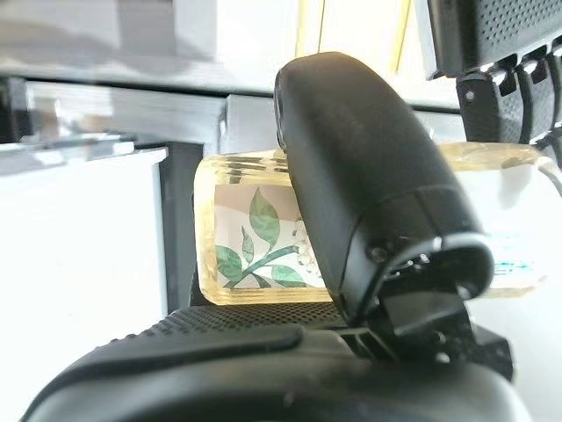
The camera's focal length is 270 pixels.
(1) please estimate depth for point (124,327)
Give it in m. Tell me briefly.
Solution: Roughly 0.499 meters from the viewpoint.
